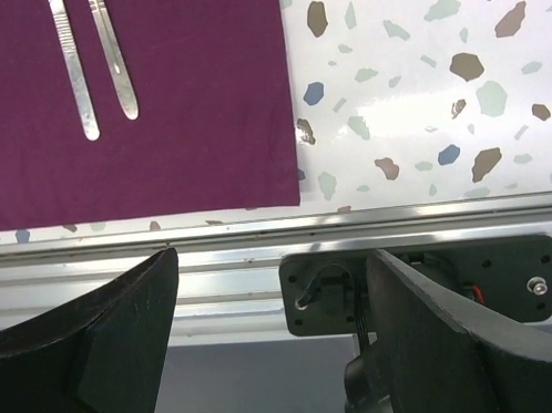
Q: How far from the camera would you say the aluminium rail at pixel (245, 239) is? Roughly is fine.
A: I'd say 333 millimeters.
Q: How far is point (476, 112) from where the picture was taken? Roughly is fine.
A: I'd say 281 millimeters.
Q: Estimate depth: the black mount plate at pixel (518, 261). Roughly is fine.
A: Estimated at 314 millimeters.
